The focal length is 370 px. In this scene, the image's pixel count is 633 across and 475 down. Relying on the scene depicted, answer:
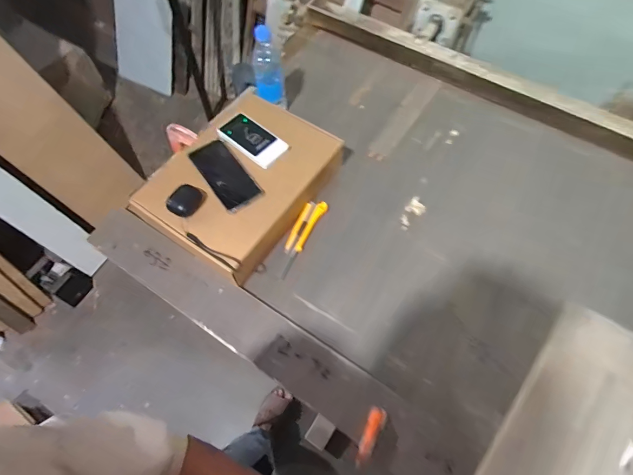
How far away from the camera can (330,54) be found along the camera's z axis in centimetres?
101.1

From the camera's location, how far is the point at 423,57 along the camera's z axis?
1.01 meters

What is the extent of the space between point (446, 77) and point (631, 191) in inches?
19.19

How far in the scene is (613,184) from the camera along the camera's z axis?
32.00 inches

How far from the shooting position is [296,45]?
3.354 feet

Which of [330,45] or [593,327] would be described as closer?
[593,327]

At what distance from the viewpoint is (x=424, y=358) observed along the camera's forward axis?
25.21 inches

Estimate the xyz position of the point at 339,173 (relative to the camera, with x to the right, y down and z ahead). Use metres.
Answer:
(0.050, -0.140, 0.817)

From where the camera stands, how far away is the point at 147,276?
731 millimetres

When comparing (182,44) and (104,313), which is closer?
(104,313)

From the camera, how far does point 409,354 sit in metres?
0.64

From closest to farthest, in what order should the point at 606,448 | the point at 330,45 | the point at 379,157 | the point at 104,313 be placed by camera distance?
the point at 606,448
the point at 379,157
the point at 330,45
the point at 104,313

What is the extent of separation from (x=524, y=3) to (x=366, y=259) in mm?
1353

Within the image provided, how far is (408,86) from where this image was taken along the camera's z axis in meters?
0.94

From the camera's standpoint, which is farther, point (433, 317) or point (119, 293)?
point (119, 293)

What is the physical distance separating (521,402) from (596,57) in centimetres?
155.3

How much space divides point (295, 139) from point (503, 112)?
1.758 ft

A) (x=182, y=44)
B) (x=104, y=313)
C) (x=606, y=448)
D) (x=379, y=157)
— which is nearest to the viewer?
(x=606, y=448)

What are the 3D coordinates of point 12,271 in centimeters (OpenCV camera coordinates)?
(-109.0, 12.1, 133.7)

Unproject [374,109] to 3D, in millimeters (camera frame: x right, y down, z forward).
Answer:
(141, -312, 909)

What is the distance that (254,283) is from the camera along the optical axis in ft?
2.34

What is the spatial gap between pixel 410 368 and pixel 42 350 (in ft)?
4.53

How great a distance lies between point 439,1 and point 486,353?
0.96 m
